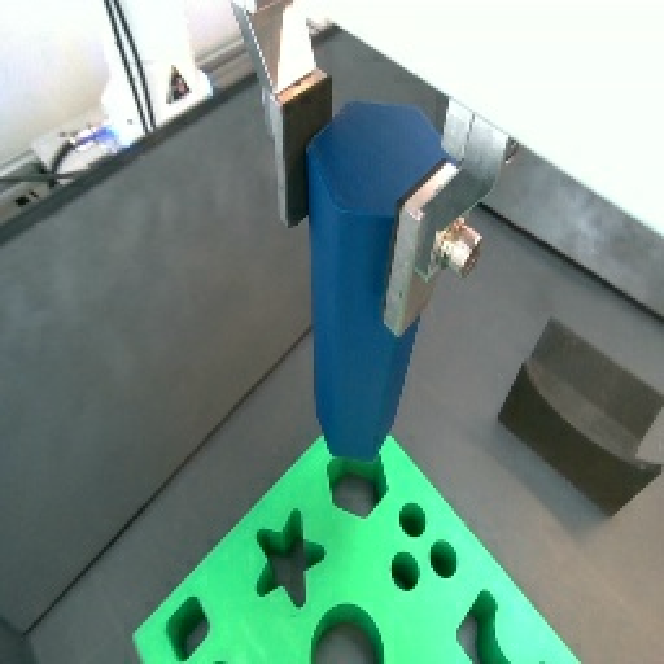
Point x=341, y=507 is it farther from camera than point x=647, y=265?
(a) Yes (b) No
Answer:
(b)
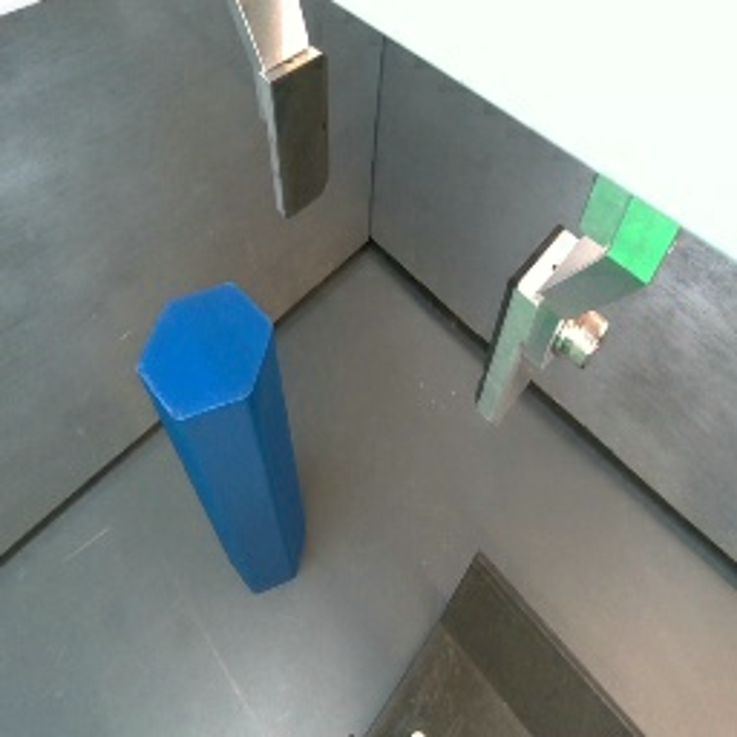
Point x=672, y=473 is it farther from camera than point x=444, y=269?
(a) Yes (b) No
Answer:
(b)
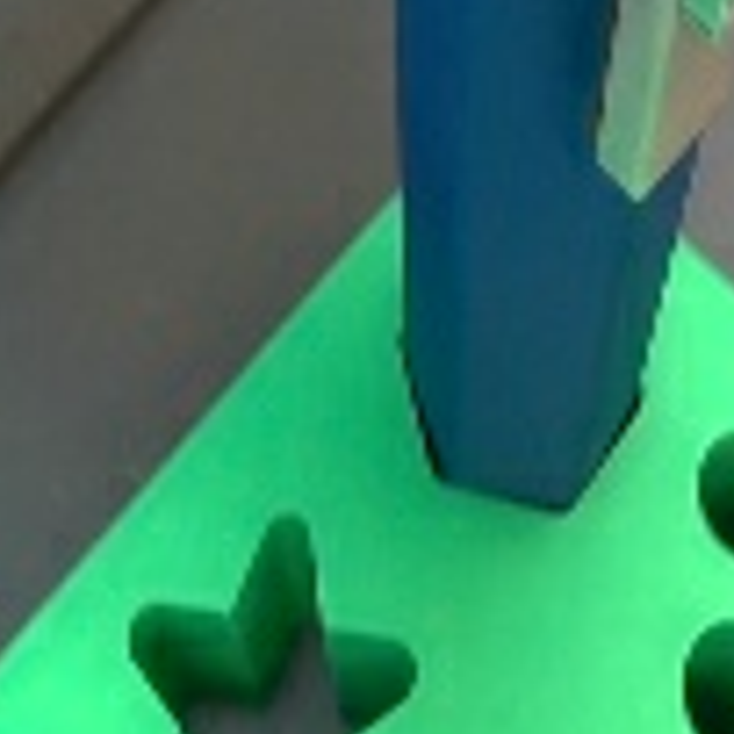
Point x=133, y=118 is it farther from camera than point x=428, y=392?
(a) No (b) Yes
Answer:
(b)
